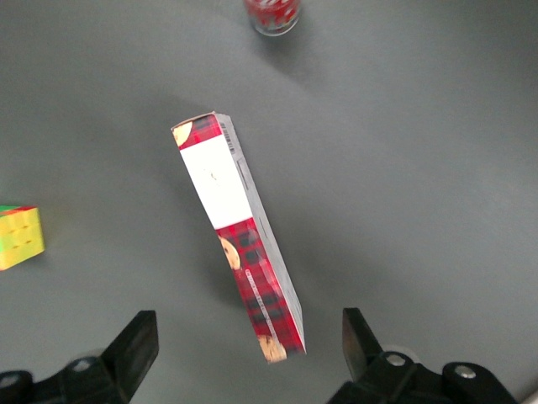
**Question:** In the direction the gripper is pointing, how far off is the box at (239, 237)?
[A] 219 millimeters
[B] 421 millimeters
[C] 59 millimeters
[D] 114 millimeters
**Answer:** D

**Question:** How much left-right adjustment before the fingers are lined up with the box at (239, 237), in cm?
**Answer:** Left by 1.4 centimeters.

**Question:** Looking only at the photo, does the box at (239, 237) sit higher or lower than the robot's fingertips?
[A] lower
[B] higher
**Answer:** B

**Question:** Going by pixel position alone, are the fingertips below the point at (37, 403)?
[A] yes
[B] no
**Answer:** B

